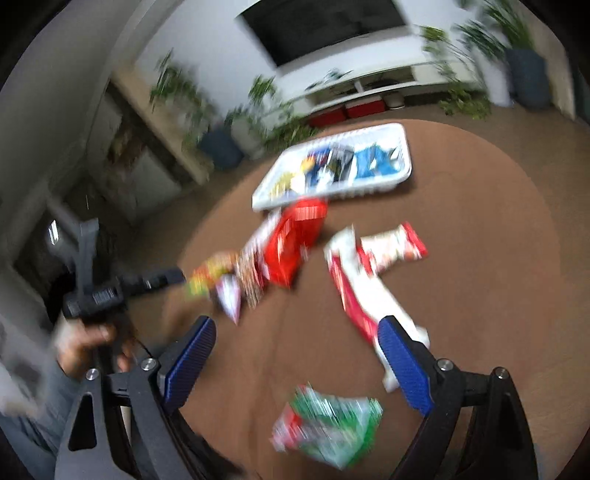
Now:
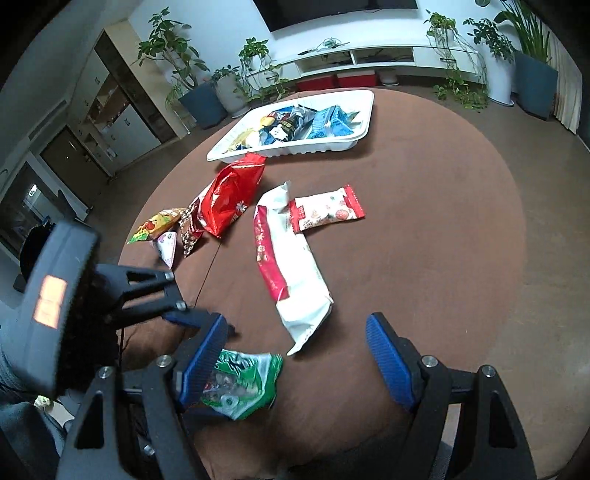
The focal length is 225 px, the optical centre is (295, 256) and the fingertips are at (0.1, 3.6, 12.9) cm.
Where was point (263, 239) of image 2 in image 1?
[343, 286]
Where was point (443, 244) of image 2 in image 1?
[498, 271]
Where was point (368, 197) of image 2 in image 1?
[426, 235]
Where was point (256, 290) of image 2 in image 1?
[344, 337]
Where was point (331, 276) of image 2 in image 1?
[414, 314]
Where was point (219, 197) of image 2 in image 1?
[283, 245]
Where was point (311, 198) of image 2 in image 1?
[376, 241]
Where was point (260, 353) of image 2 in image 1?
[357, 396]
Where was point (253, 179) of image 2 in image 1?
[315, 225]
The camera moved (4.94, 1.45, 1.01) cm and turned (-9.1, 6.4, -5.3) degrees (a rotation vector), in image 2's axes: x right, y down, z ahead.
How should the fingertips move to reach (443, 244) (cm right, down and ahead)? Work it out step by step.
In image 1: (498, 271)
Lens distortion: too large to triangulate
Depth ≈ 16.2 cm
Right of the camera ≈ 12.6 cm
Down from the camera ≈ -1.0 cm
Offset = (right, down, depth) - fingertips = (12.6, -1.0, 16.2) - (0.1, 3.6, 12.9) = (12.5, -4.6, 3.3) cm
Between the fingers? no
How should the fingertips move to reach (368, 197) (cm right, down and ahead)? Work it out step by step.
In image 1: (426, 235)
Lens distortion: too large to triangulate
Depth ≈ 21.7 cm
Right of the camera ≈ 7.4 cm
Down from the camera ≈ -6.0 cm
Offset = (right, down, depth) - fingertips = (7.4, -6.0, 21.7) - (0.1, 3.6, 12.9) = (7.3, -9.6, 8.8) cm
Between the fingers? no
